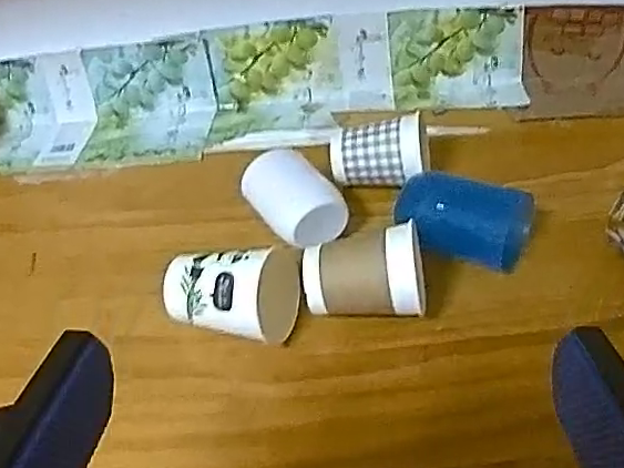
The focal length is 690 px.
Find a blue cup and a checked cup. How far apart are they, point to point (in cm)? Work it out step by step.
Blue cup: at (464, 221), depth ≈ 52.0 cm
Checked cup: at (378, 149), depth ≈ 60.9 cm
Offset in the image plane ≈ 8.3 cm
Depth offset = 60.9 - 52.0 = 8.9 cm
Distance = √(offset in the image plane² + depth offset²) = √(8.3² + 8.9²) = 12.2 cm
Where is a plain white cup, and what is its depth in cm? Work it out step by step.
Location: (295, 195)
Opposite edges: (268, 227), (322, 173)
Apparent size = √((322 - 268)² + (227 - 173)²) = 76 px
True size ≈ 6.5 cm
Distance = focal length · true size / apparent size = 690 · 6.5 / 76 = 59.0 cm
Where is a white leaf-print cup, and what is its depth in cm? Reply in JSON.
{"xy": [234, 295], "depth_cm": 46.2}
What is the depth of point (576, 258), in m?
0.54
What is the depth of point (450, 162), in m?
0.67
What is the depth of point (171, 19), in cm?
74.8
